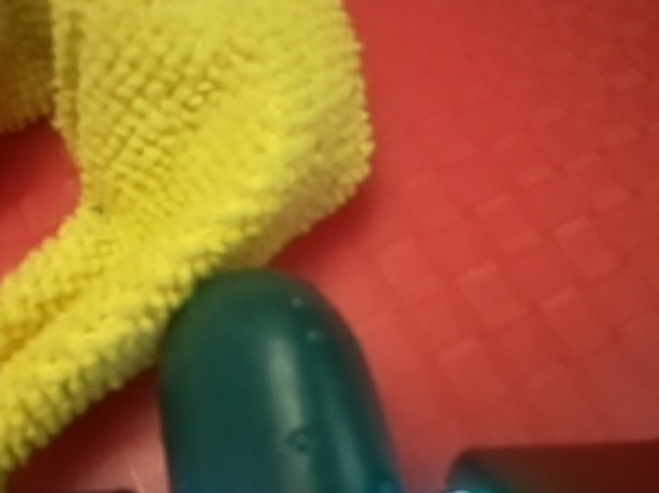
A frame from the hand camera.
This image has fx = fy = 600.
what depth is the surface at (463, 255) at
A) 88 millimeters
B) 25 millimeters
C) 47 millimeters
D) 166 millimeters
A)
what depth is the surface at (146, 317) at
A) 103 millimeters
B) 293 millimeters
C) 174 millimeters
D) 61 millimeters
D)
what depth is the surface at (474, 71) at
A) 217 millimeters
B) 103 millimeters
B)
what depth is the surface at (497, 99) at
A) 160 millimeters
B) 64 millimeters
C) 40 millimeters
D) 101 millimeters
D)
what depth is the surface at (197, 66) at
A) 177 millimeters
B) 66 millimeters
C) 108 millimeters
B)
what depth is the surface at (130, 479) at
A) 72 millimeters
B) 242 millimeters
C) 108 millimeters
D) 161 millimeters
A)
